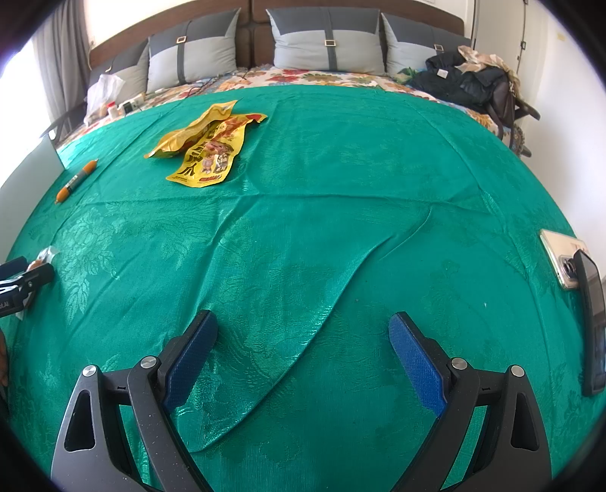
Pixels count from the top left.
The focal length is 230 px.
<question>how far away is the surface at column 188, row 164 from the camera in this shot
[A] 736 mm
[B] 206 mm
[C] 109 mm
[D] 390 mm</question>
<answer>[B] 206 mm</answer>
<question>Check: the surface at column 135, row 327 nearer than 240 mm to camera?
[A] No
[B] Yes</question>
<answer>[B] Yes</answer>
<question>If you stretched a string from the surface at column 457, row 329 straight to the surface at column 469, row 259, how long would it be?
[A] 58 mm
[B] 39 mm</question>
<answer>[A] 58 mm</answer>
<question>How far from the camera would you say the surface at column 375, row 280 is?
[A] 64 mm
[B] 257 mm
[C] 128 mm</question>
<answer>[C] 128 mm</answer>
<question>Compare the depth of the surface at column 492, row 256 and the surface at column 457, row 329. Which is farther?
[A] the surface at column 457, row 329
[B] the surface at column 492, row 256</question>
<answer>[B] the surface at column 492, row 256</answer>
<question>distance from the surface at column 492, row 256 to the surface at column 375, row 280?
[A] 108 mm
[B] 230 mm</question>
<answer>[A] 108 mm</answer>
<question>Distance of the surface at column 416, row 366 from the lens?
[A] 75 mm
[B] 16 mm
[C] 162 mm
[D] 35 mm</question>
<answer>[A] 75 mm</answer>
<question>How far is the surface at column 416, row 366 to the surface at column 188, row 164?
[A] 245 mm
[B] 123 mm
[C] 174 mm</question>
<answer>[A] 245 mm</answer>
